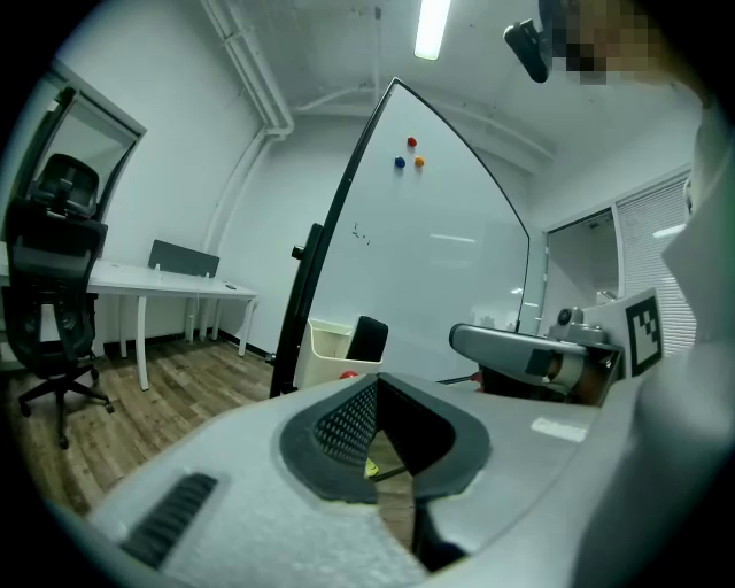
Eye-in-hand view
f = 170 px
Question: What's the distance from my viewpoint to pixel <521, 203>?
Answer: 167.1 centimeters

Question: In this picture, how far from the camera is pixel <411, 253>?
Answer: 40.3 centimeters

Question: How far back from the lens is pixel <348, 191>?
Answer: 31.8 centimeters

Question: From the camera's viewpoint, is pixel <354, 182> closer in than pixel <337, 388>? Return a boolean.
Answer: false

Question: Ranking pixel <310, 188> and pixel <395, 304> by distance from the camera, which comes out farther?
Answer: pixel <310, 188>

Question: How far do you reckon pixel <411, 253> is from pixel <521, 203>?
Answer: 248.4 centimeters

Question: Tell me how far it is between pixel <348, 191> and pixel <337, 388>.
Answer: 34.6 centimeters

